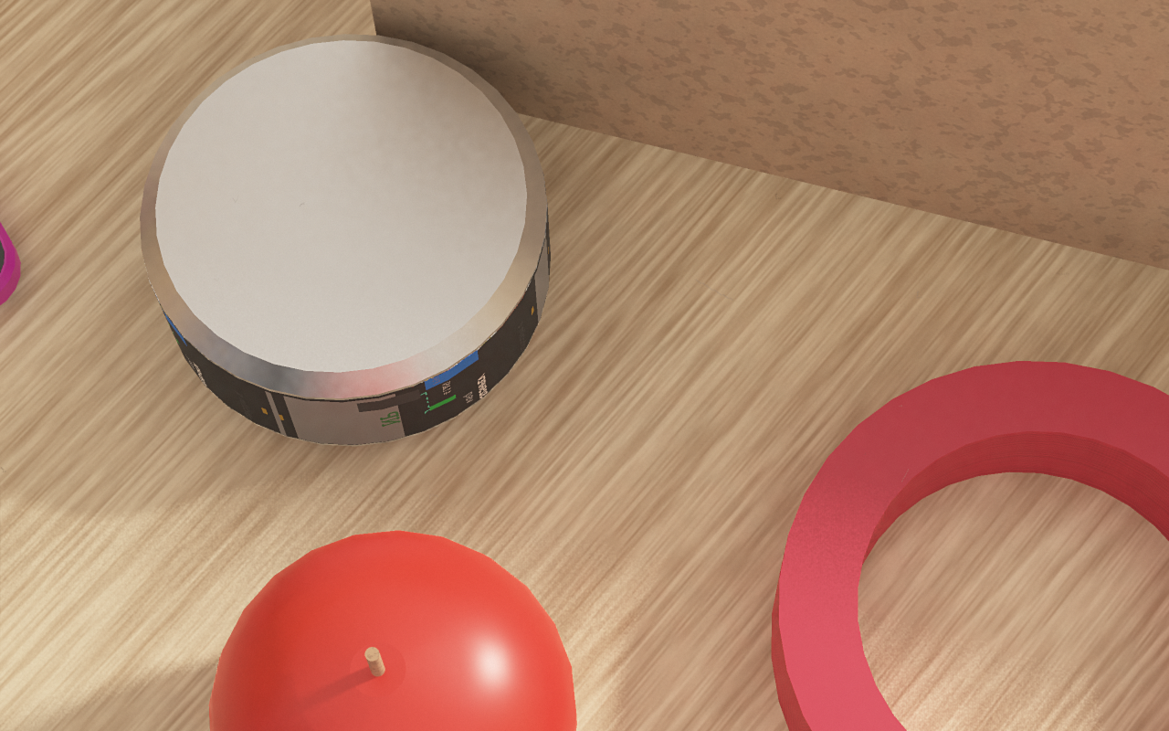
Compare the depth of the point at (966, 174) and the point at (1114, 20); which is closer to the camera?
=> the point at (1114, 20)
Find the distance between the can located at (349, 238) and the camera.
=> 18.1 in
Find the distance between the point at (1132, 1) and the camera.
=> 16.0 in
Give the range difference of the point at (565, 79) relative to the point at (340, 653).
=> 3.7 in
